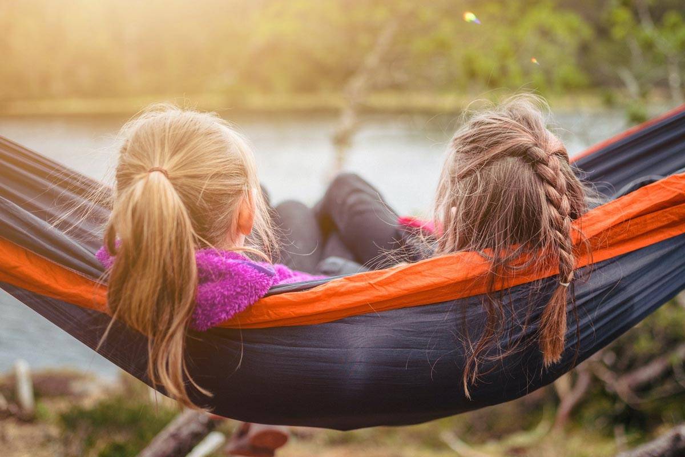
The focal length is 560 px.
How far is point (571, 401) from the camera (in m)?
3.057
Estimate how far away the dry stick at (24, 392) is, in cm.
249.0
